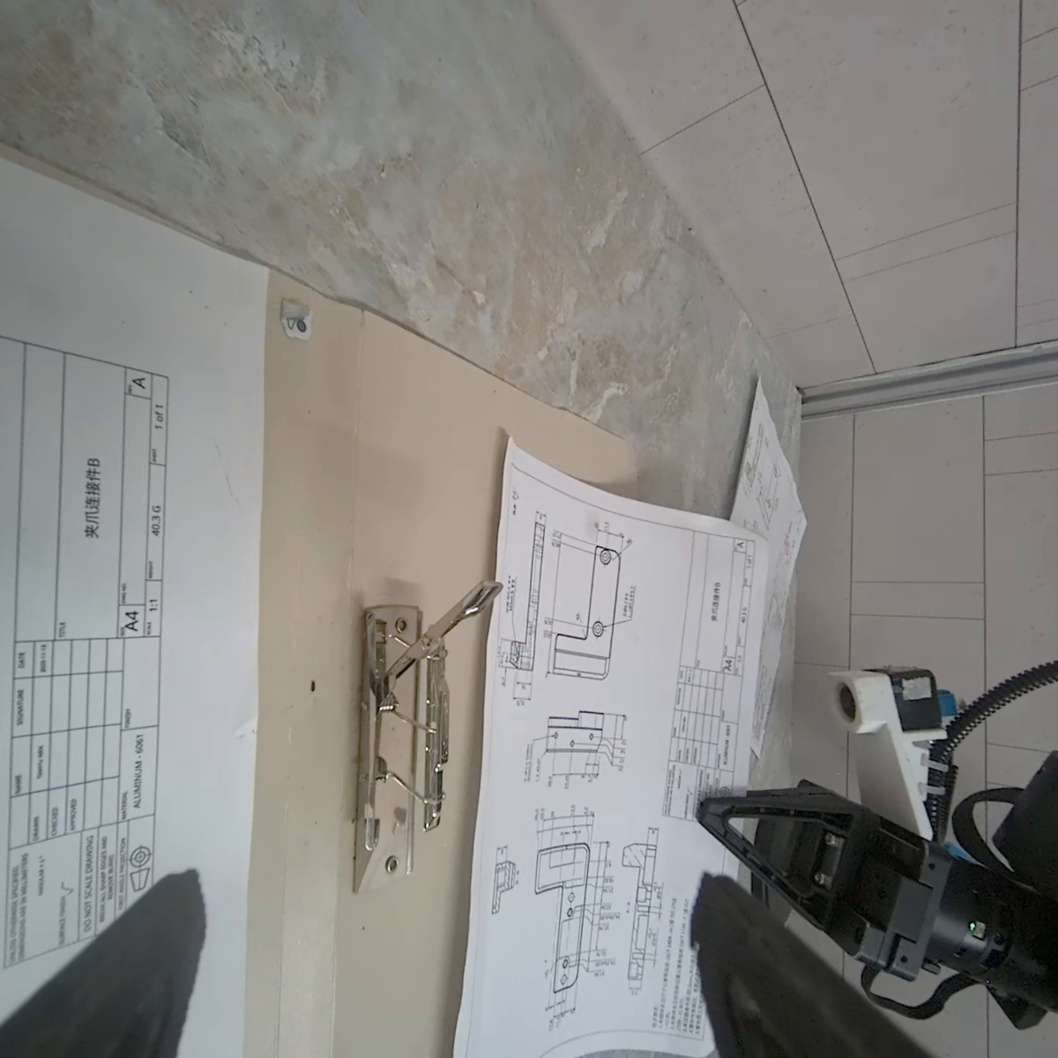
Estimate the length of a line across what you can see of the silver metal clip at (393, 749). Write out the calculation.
Actual size ~ 9.8 cm
Opposite edges: (357, 891), (425, 629)
Apparent size = sqrt((425 - 357)**2 + (891 - 629)**2) = 271 px
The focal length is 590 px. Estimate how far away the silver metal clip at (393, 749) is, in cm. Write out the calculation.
Distance = focal length * actual size / apparent size = 590 * 9.8 / 271 = 21.3 cm
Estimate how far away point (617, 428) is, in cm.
38.0
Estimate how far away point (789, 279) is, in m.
0.555
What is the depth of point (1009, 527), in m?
0.642
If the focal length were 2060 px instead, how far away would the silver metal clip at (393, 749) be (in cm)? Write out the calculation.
Distance = focal length * actual size / apparent size = 2060 * 9.8 / 271 = 74.5 cm
